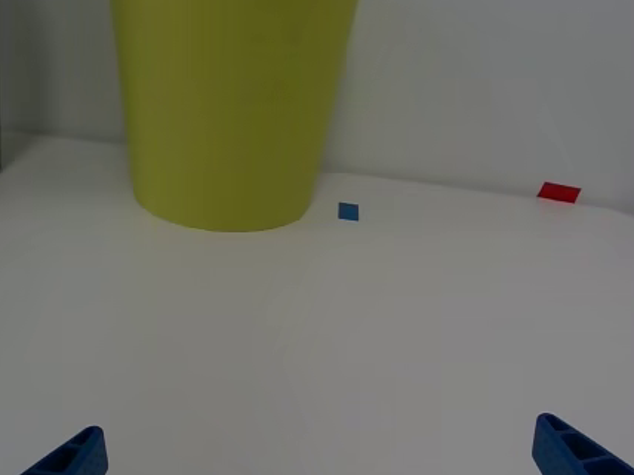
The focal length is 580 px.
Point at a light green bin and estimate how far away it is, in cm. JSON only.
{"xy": [227, 62], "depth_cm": 38.9}
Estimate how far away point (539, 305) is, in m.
0.43
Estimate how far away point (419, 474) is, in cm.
27.2
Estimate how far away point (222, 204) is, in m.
0.45
